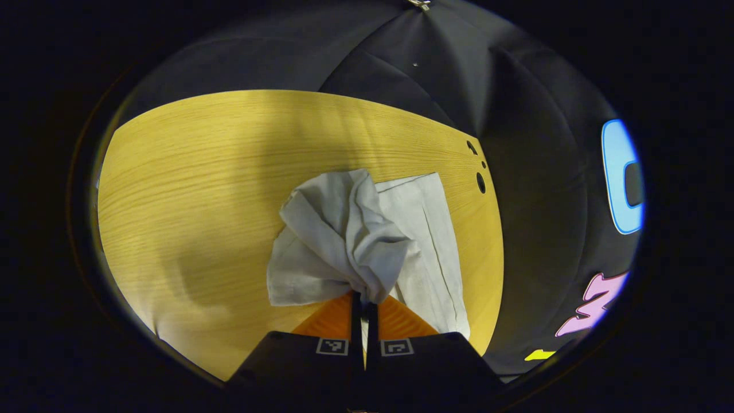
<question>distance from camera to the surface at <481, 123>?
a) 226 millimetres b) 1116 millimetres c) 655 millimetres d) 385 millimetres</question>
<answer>d) 385 millimetres</answer>
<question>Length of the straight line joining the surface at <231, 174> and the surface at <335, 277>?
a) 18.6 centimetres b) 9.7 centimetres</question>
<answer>b) 9.7 centimetres</answer>
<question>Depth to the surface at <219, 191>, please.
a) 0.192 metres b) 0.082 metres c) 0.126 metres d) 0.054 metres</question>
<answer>b) 0.082 metres</answer>
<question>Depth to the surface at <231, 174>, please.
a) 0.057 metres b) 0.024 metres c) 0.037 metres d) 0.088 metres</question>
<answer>d) 0.088 metres</answer>
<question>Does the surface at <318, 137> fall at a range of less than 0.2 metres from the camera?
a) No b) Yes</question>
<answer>b) Yes</answer>
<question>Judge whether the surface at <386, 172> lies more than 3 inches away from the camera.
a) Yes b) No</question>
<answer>a) Yes</answer>
